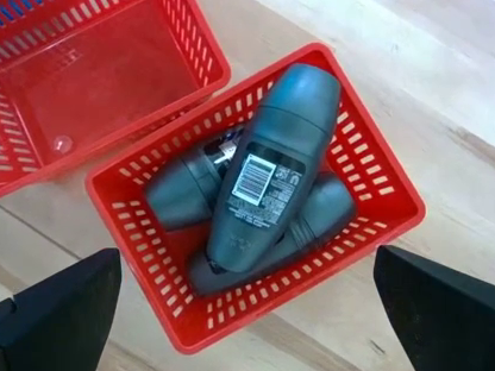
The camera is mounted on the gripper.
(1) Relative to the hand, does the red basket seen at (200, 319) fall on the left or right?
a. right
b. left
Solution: b
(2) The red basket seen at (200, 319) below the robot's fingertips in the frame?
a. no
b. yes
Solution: b
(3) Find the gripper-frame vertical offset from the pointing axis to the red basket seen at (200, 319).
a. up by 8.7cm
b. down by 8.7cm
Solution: b
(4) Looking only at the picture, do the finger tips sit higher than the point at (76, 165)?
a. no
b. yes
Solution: a
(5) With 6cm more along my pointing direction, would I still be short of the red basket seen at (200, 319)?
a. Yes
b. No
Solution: a
